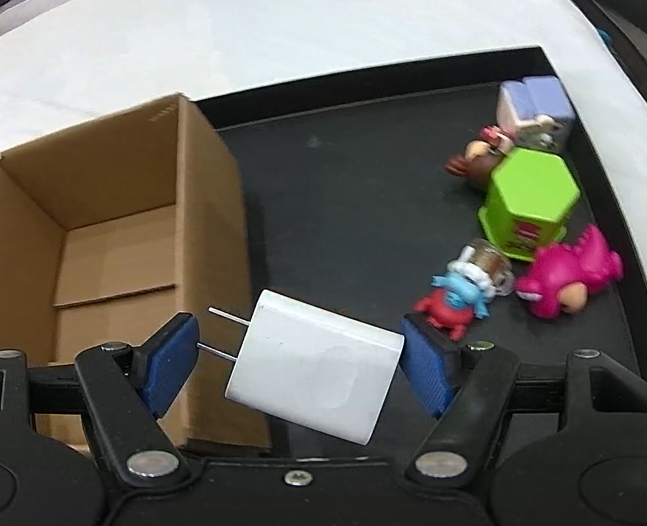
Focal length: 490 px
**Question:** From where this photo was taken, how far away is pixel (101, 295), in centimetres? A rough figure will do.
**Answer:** It's roughly 32 cm from the lens.

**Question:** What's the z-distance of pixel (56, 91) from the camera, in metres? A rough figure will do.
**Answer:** It's 0.46 m away.

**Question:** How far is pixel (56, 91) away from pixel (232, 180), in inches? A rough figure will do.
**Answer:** Around 13 in.

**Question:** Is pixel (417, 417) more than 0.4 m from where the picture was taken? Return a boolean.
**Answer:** false

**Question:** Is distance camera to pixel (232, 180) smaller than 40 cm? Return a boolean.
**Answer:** true

